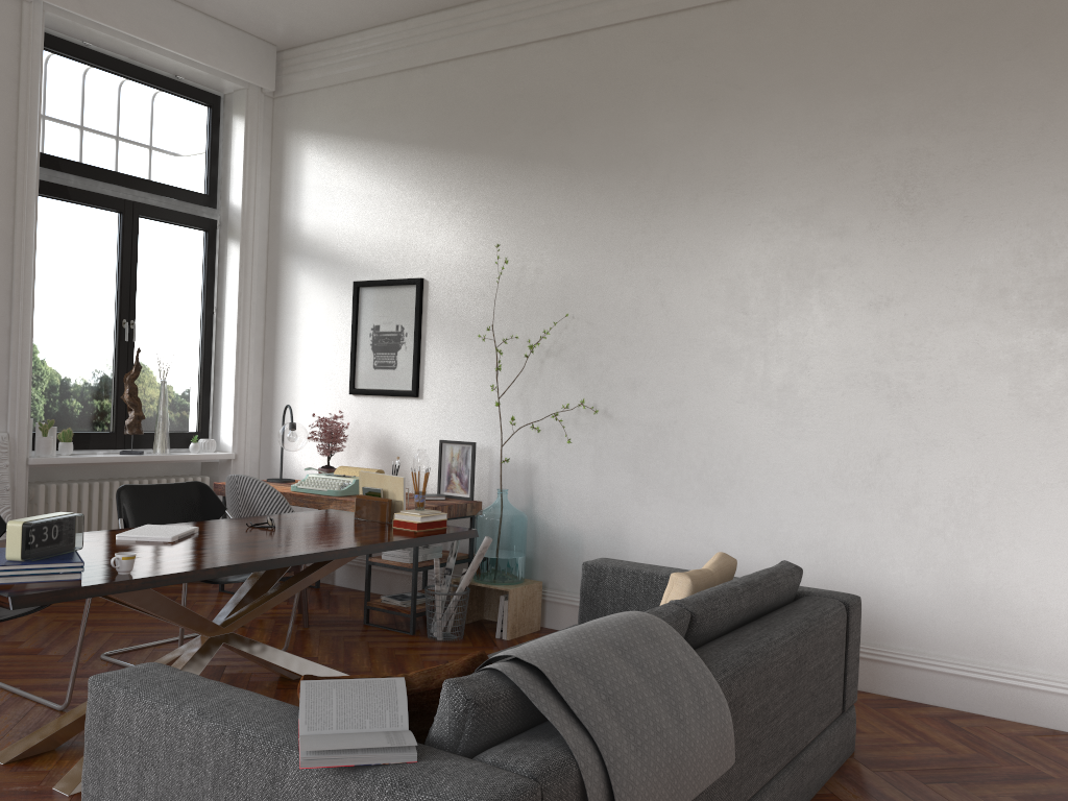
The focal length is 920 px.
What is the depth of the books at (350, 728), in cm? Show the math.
Opposite edges: (298, 741), (417, 742)
True span ≈ 24.6 cm
Apparent span = √((417 − 298)² + (742 − 741)²) = 119 px
Depth = focal length × true span / apparent span = 920 × 24.6 / 119 = 190.2 cm
